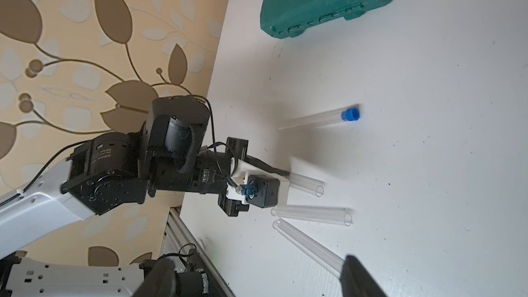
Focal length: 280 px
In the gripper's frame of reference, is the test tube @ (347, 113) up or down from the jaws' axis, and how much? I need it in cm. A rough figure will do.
Move 7 cm down.

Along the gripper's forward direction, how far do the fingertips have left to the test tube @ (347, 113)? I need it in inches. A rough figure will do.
Approx. 10 in.

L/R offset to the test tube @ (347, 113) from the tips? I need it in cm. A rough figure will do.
Maybe 12 cm right.

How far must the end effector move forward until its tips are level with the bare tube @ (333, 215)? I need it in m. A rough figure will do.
0.21 m from the fingertips.

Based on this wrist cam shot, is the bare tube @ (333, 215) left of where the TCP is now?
no

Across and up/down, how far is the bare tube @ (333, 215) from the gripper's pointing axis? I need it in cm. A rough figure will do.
Shift 10 cm right and 18 cm down.

